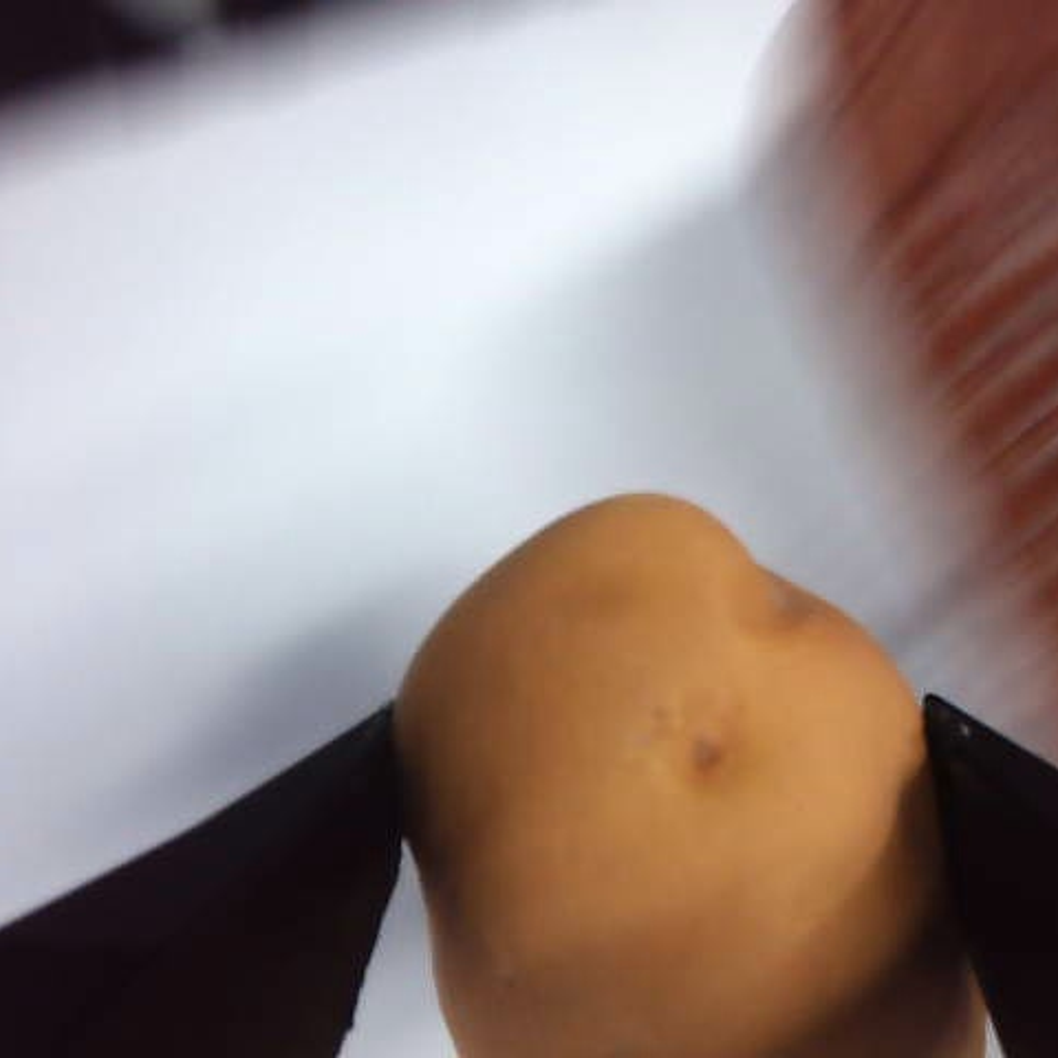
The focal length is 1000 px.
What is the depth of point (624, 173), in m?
0.416
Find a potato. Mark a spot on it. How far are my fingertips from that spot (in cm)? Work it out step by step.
Where the fingertips would meet: at (666, 732), depth ≈ 13.3 cm
Potato: at (673, 836), depth ≈ 10.6 cm
Forward = object depth - fingertip depth = 10.6 - 13.3 = -2.7 cm
Right of the fingertips ≈ 0.1 cm
Down from the fingertips ≈ 0.6 cm
Total distance = √(forward² + right² + down²) = √((-2.7)² + 0.1² + 0.6²) = 2.8 cm
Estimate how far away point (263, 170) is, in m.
0.382
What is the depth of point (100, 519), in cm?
32.2
